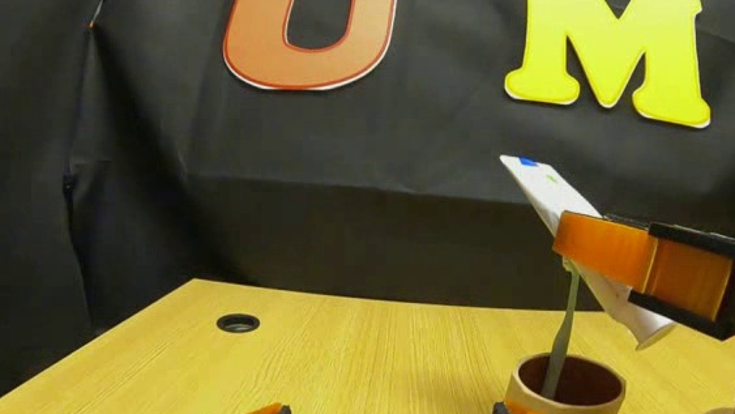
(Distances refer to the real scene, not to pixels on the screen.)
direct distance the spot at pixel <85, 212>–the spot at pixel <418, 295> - 51.8 centimetres
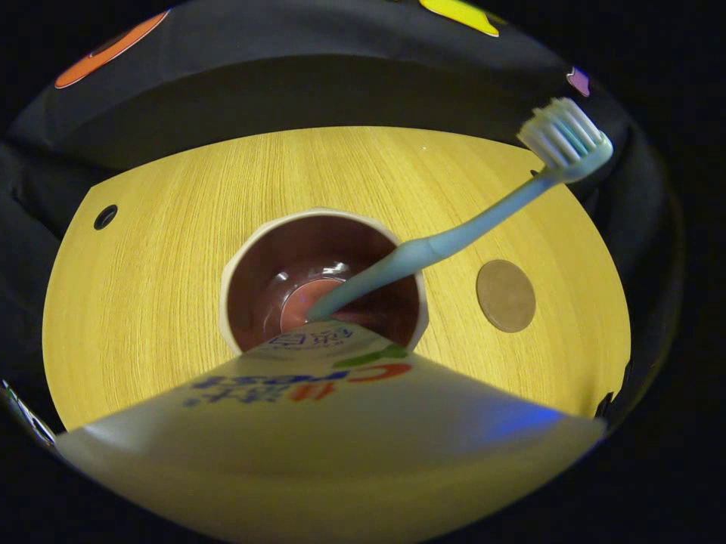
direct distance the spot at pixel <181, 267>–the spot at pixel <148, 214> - 15.6 centimetres
